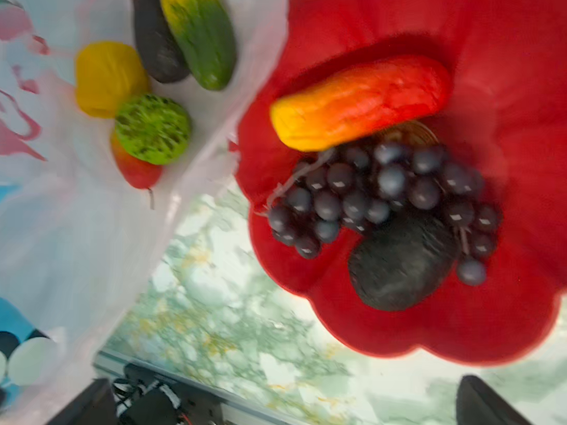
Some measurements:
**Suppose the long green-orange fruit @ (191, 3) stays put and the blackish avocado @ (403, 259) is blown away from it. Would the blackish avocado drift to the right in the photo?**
Yes

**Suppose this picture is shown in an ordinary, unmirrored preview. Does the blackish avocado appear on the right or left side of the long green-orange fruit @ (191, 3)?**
Right

